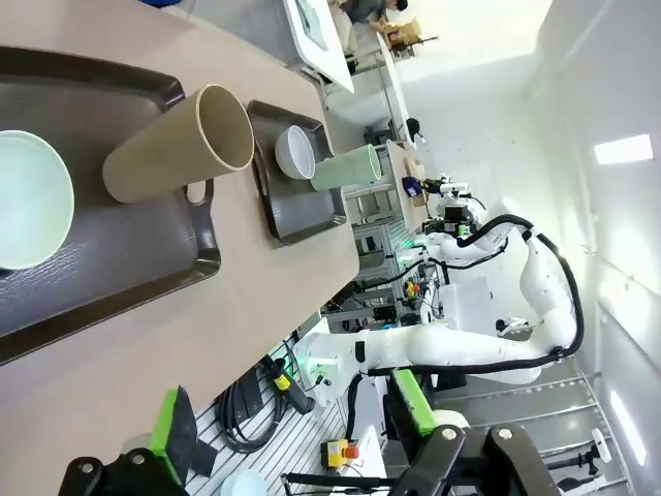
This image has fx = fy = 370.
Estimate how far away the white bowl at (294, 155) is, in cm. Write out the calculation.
Actual size: about 10.2 cm
Opposite edges: (286, 130), (302, 179)
Size in the image = sqrt((302 - 286)^2 + (179 - 130)^2) = 52 px
Distance = focal length * actual size / size in the image = 370 * 10.2 / 52 = 72.6 cm
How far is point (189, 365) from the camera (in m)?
0.445
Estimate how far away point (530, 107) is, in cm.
423.1
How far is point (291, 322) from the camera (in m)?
0.704
